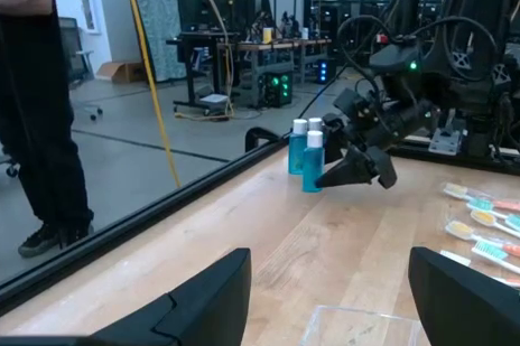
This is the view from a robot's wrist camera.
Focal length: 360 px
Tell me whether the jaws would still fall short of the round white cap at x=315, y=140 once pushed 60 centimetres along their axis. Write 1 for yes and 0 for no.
0
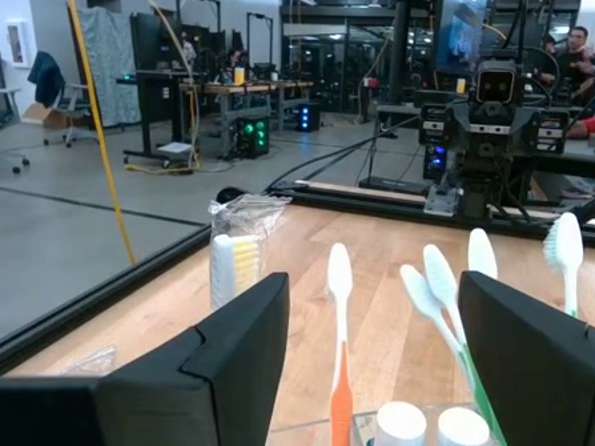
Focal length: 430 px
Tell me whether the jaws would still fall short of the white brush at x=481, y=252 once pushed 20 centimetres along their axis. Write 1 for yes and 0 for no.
0
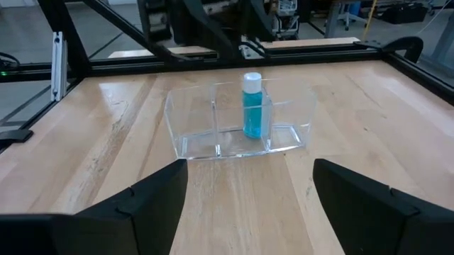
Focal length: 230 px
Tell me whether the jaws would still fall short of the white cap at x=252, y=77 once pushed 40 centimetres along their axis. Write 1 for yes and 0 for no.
0
